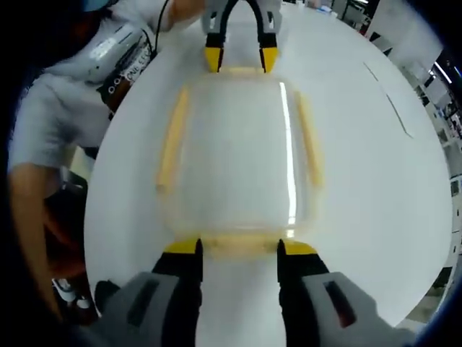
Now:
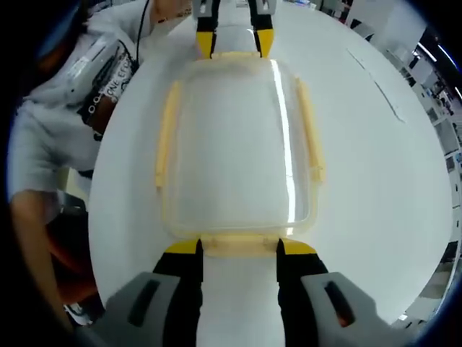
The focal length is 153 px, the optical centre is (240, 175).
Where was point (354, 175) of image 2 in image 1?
[356, 181]
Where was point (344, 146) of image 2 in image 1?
[348, 152]
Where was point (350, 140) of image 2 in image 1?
[355, 147]
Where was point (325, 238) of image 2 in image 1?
[318, 240]
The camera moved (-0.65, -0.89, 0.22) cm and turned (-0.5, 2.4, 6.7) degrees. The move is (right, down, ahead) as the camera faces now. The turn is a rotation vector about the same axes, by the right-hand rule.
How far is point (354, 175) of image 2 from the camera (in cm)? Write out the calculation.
Match in image 1: (356, 181)
Lens distortion: too large to triangulate
Estimated depth ≈ 14.0 cm
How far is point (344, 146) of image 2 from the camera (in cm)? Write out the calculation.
Match in image 1: (348, 152)
Lens distortion: too large to triangulate
Estimated depth ≈ 15.1 cm
